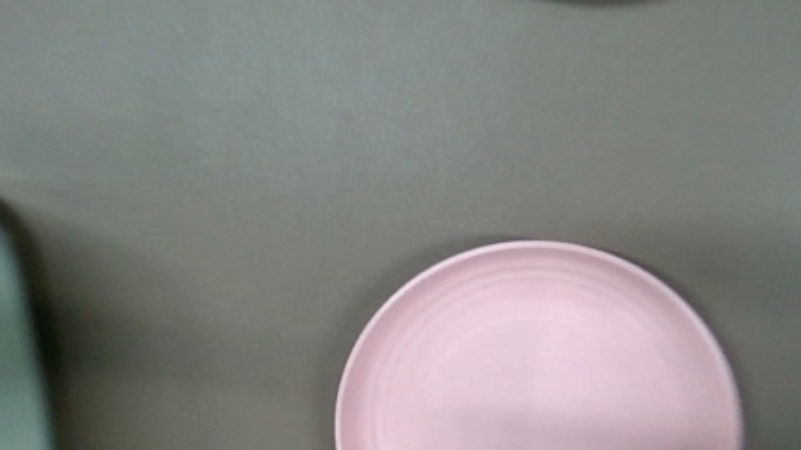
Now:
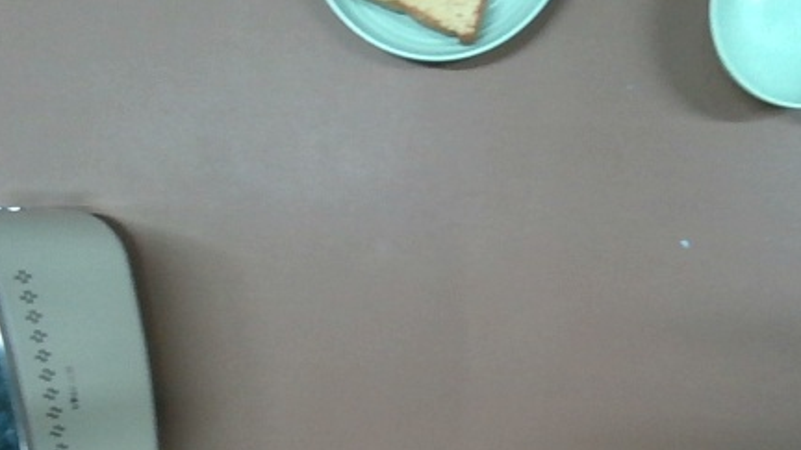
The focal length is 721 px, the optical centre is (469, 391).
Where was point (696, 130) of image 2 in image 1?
out of view
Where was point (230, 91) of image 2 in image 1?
[195, 5]
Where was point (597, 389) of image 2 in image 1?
out of view
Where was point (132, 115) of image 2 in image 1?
[27, 29]
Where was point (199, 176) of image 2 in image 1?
[136, 145]
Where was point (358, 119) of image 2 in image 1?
[408, 75]
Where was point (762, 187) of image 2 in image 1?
out of view
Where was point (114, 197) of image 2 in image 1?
out of view
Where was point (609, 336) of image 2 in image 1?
out of view
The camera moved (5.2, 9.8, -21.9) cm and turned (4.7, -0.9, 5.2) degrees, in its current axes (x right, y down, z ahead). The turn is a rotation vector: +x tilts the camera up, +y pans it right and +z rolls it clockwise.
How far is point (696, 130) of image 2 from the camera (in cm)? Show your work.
Same point in image 1: out of view, so can't triangulate
Depth ≈ 54.3 cm
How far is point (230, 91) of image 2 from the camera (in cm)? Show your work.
Same point in image 1: (195, 5)
Lens distortion: small
Without the rotation = (195, 5) rotated by (-4.7, 0.9, -5.2) degrees = (188, 104)
Parallax in x = 188 - 230 = -42 px
Pixels from centre = 188 - 469 = -281 px
Depth = (focal length · move right - pixels from centre · move ahead) / parallax = (721 · 5.2 - (-281) · (-21.9)) / (-42) = (3749.2 - 6153.9) / (-42) = -2404.7 / (-42) = 57.3 cm
